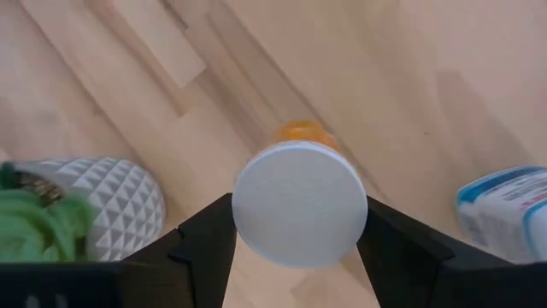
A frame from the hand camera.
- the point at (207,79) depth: 33.0cm
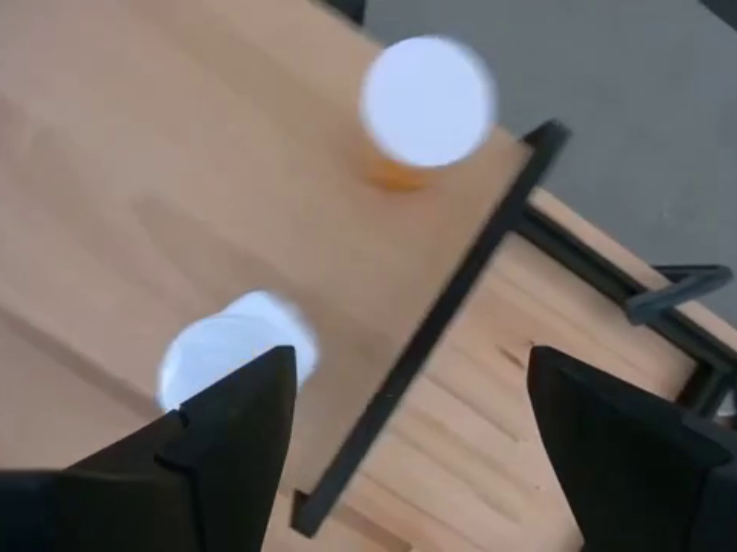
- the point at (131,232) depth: 22.6cm
